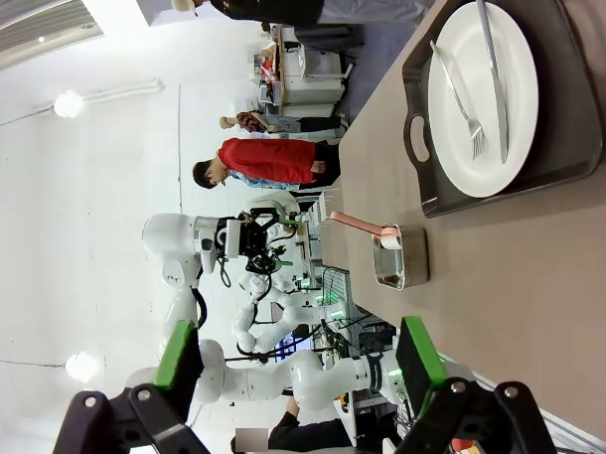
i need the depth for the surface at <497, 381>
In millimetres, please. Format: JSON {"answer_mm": 421}
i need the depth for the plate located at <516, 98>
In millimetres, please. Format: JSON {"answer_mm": 336}
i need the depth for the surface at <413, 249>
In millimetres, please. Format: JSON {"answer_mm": 636}
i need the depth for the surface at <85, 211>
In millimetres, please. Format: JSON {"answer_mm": 4778}
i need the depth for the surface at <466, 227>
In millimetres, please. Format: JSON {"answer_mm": 508}
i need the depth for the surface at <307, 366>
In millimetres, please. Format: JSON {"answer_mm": 1057}
